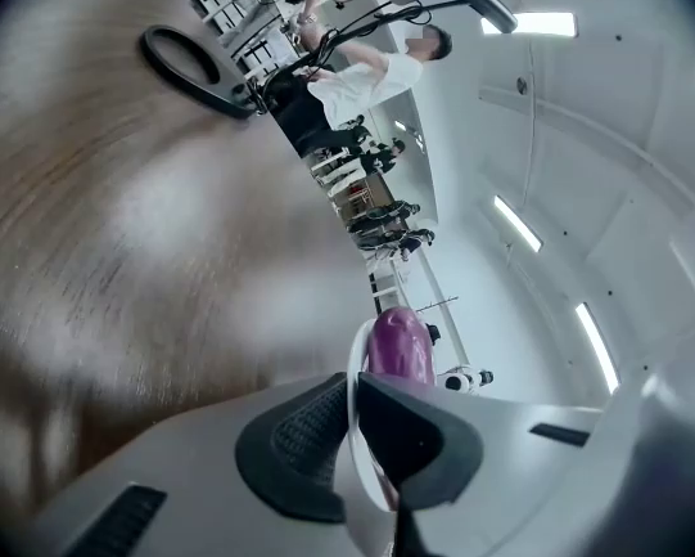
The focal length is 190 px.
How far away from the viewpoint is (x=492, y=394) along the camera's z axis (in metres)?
2.59

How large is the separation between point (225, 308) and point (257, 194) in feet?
0.53

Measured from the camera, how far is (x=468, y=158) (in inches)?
128.38

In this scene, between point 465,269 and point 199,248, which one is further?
point 465,269

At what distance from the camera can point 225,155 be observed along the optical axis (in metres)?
0.19

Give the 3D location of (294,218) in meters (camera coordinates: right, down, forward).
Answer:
(-0.089, -0.102, 0.315)

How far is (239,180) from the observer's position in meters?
0.20

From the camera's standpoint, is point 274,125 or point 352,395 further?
point 274,125

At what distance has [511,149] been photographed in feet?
7.50

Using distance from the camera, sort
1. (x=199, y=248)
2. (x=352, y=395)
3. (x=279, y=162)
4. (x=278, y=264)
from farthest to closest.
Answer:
1. (x=279, y=162)
2. (x=278, y=264)
3. (x=199, y=248)
4. (x=352, y=395)

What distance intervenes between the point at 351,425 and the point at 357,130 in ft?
7.72

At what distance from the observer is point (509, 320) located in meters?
2.98

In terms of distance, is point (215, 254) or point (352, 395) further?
point (215, 254)

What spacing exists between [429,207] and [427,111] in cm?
232.1

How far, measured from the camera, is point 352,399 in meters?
0.10

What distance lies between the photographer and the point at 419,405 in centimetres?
6.7

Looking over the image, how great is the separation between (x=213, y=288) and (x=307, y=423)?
121mm

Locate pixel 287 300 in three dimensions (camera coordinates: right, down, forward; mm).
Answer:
(-71, 26, 222)

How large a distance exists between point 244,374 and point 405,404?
0.12m

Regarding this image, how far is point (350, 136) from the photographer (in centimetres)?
175.8

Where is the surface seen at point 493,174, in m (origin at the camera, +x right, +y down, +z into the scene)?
(2.865, -2.052, 3.011)

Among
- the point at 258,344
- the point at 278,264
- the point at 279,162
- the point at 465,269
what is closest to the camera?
the point at 258,344

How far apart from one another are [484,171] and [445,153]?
93.7 centimetres
